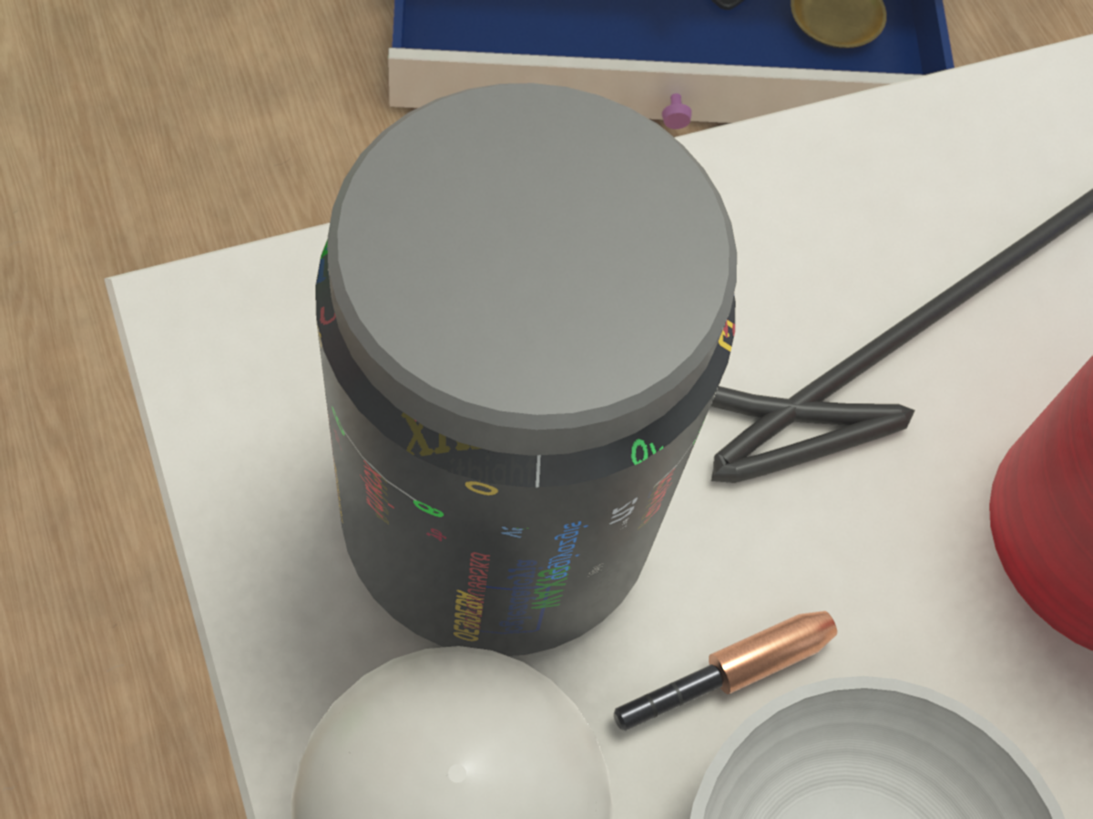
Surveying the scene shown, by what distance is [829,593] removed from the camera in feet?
1.265

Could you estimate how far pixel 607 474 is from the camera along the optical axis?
10.57 inches

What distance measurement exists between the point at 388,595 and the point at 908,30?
1.202 meters

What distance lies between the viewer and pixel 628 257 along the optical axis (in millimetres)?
267

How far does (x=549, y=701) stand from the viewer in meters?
0.306

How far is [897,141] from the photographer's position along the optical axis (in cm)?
45.8

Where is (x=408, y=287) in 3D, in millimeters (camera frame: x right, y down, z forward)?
(-25, -23, 260)

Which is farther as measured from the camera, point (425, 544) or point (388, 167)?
point (425, 544)

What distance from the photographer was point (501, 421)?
0.251m

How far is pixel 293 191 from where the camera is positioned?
50.06 inches

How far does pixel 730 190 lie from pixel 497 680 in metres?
0.202

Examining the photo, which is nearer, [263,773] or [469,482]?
[469,482]

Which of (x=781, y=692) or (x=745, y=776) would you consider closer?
(x=745, y=776)

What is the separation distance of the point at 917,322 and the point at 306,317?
181 millimetres

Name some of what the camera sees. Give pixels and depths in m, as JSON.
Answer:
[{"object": "jar", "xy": [518, 357], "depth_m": 0.256}]

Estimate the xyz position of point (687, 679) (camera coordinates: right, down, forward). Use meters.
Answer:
(0.036, 0.069, 0.363)

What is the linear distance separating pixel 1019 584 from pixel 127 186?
1037 millimetres

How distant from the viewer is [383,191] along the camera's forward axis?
27.0cm
